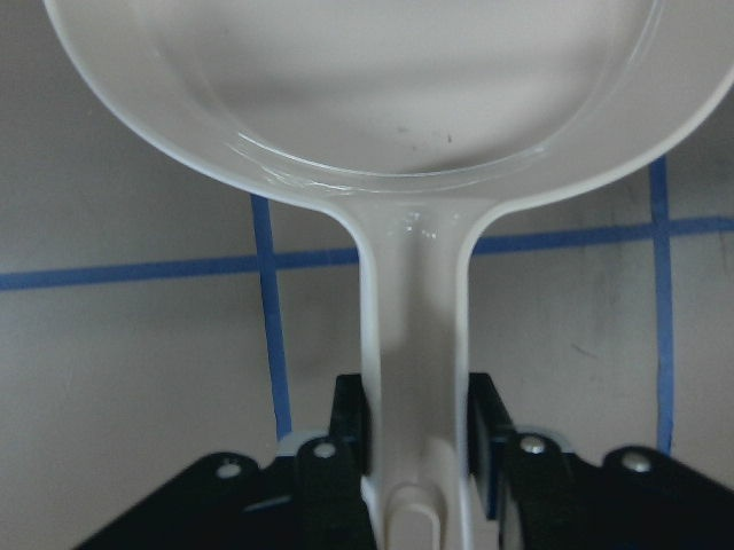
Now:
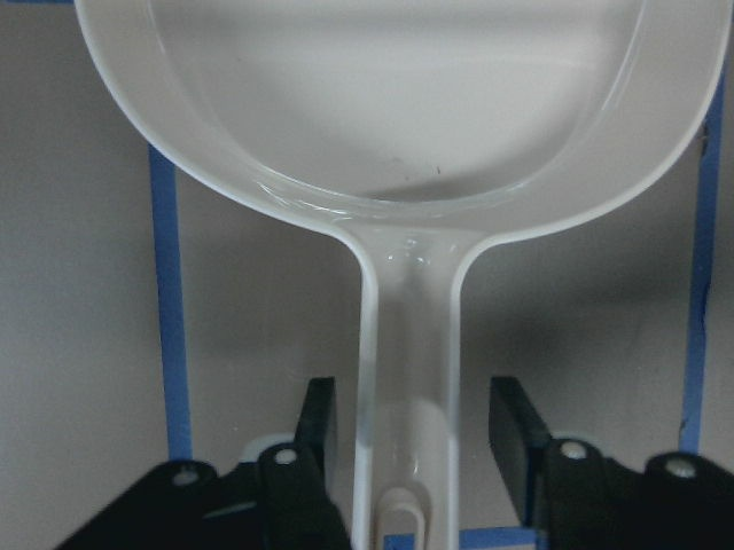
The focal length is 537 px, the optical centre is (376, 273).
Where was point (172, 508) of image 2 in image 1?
on the gripper
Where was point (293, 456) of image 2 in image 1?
on the gripper
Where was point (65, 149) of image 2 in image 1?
out of view
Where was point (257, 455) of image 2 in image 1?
on the gripper
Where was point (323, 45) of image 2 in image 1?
out of view
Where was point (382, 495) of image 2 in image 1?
moved
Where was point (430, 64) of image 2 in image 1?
out of view
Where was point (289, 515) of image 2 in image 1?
on the gripper
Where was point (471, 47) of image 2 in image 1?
out of view
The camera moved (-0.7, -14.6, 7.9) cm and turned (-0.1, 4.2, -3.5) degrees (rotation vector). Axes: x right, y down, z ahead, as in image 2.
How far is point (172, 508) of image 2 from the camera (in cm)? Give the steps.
Same point in image 1: it moves with the camera, so can't triangulate
Depth ≈ 9.3 cm
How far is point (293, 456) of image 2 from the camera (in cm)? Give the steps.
Same point in image 1: it moves with the camera, so can't triangulate
Depth ≈ 10.9 cm
